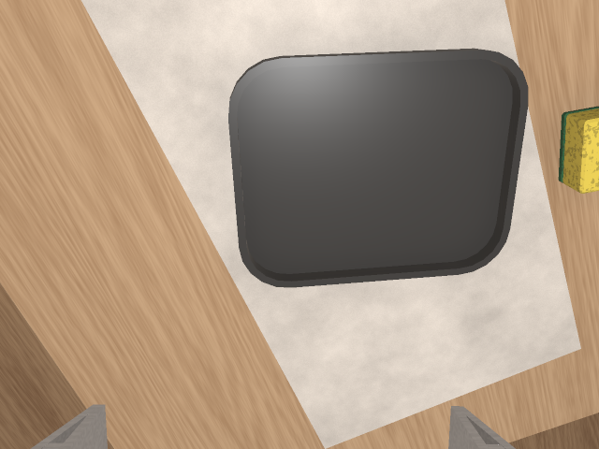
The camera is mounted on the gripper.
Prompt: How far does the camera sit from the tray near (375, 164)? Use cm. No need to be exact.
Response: Approximately 42 cm.

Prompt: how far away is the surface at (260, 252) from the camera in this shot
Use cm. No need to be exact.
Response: Approximately 44 cm.

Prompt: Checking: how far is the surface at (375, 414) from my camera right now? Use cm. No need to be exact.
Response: Approximately 53 cm.

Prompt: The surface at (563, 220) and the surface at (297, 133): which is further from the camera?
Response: The surface at (563, 220).

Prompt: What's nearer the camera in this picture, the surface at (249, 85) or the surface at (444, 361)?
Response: The surface at (249, 85).

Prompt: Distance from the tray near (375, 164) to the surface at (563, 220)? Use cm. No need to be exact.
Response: Approximately 19 cm.

